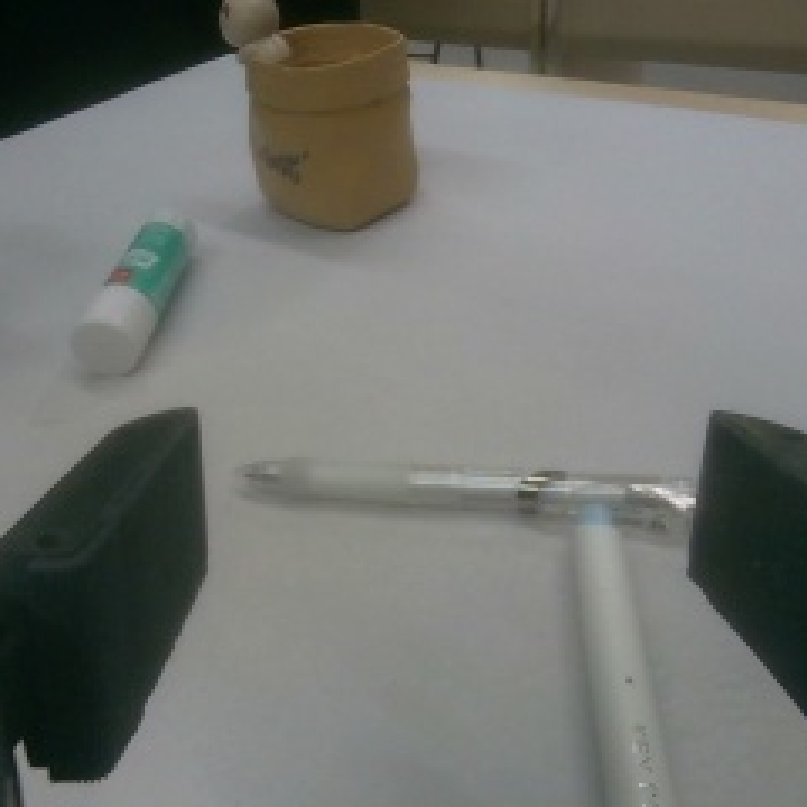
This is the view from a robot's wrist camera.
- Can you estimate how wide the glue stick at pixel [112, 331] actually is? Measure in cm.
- 2.4 centimetres
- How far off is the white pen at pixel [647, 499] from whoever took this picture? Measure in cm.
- 20.4 centimetres
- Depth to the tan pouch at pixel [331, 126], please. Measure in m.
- 0.327 metres
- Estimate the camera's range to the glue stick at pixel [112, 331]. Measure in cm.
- 26.7 centimetres
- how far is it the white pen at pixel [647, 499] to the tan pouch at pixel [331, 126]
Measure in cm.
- 21.7 centimetres
